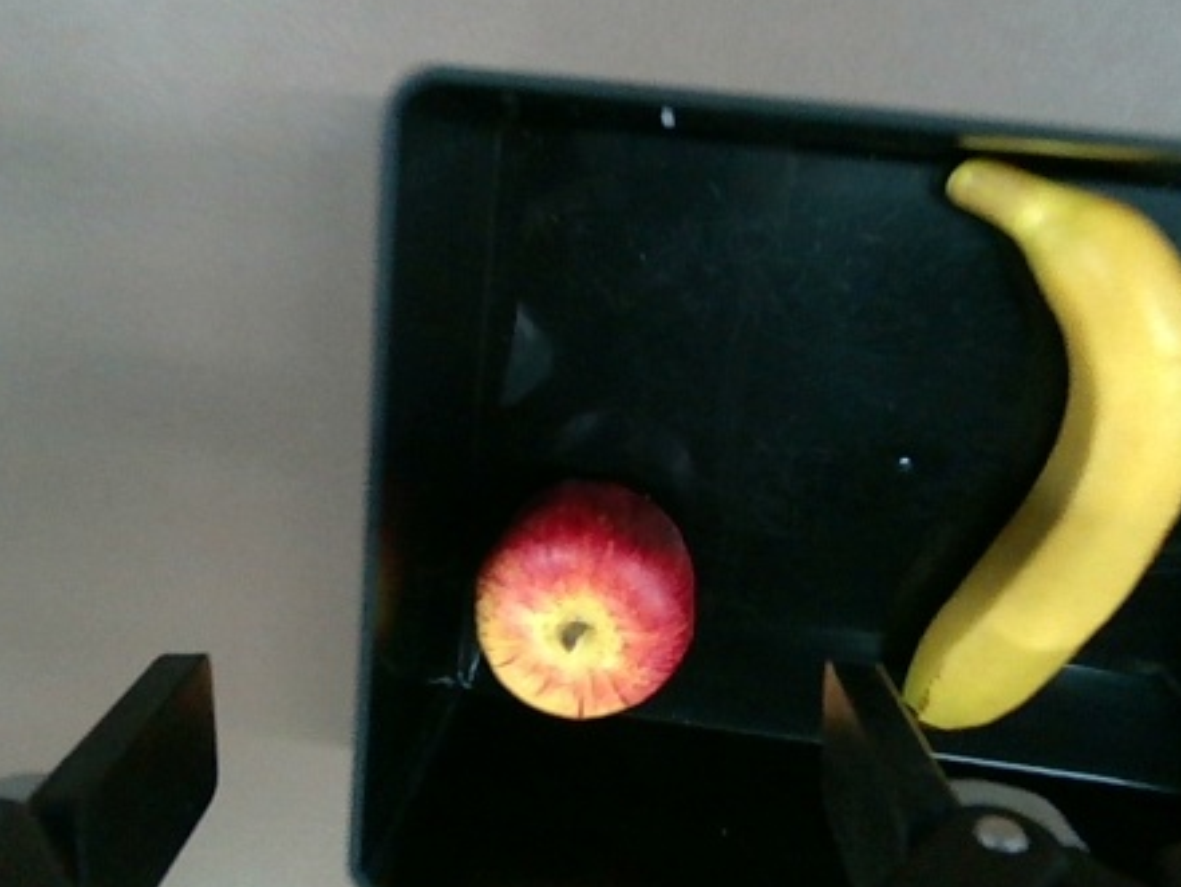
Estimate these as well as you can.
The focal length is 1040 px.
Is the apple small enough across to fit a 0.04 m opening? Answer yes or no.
No
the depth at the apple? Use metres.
0.313
